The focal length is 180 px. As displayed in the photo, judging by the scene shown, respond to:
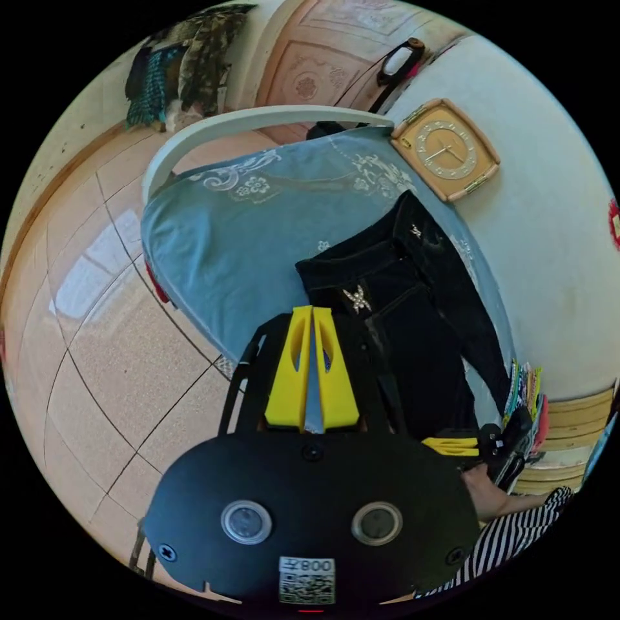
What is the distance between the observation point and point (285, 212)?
238 millimetres

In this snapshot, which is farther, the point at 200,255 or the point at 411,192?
the point at 411,192

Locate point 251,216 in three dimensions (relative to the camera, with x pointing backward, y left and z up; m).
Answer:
(-0.216, 0.081, 0.131)

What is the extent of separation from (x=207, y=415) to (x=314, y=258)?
2.313ft

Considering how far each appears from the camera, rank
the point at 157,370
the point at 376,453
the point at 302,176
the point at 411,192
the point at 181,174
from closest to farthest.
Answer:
the point at 376,453 → the point at 181,174 → the point at 302,176 → the point at 411,192 → the point at 157,370

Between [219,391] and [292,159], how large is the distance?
2.458 feet

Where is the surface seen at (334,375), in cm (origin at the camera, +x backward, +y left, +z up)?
(-7.7, -1.0, -2.7)

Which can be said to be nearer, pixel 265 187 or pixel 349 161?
pixel 265 187

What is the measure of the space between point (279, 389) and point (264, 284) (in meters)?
0.159

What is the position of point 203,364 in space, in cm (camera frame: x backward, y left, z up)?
(-60.1, 40.8, -18.9)

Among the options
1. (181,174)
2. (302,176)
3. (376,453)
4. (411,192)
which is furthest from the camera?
(411,192)

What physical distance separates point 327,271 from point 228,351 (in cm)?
15.8

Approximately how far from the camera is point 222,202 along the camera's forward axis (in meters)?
0.200

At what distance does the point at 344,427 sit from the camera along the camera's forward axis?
0.199ft

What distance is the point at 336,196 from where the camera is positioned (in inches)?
11.22

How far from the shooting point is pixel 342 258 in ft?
0.823

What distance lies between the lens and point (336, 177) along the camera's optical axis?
0.973 feet

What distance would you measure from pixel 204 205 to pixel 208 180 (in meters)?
0.052

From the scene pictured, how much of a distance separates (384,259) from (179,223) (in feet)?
0.998

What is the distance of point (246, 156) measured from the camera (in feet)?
0.754

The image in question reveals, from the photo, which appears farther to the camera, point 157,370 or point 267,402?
point 157,370

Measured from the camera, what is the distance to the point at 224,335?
0.189 meters

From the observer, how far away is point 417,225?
359 mm
